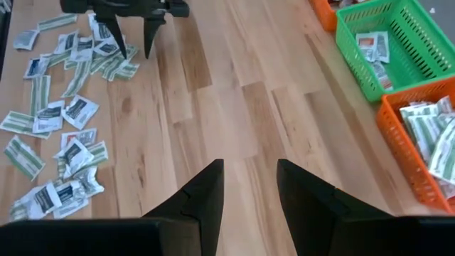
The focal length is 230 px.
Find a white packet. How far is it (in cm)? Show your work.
Position in the image: (78, 113)
Edge pixels: (69, 123), (88, 100)
Size in the image = √((88 - 69)² + (123 - 100)²) = 30 px
Real size ≈ 4.9 cm
Distance = focal length × real size / size in the image = 230 × 4.9 / 30 = 37.6 cm
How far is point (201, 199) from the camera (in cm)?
6.7
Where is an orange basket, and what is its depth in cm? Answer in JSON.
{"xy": [429, 92], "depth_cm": 30.3}
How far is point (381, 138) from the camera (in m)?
0.32
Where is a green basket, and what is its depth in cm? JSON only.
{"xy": [421, 65], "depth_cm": 33.9}
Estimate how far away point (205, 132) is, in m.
0.36
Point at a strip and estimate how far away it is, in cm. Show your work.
Position in the image: (23, 156)
Edge pixels: (16, 166), (31, 149)
Size in the image = √((31 - 16)² + (166 - 149)²) = 23 px
Real size ≈ 3.5 cm
Distance = focal length × real size / size in the image = 230 × 3.5 / 23 = 35.0 cm
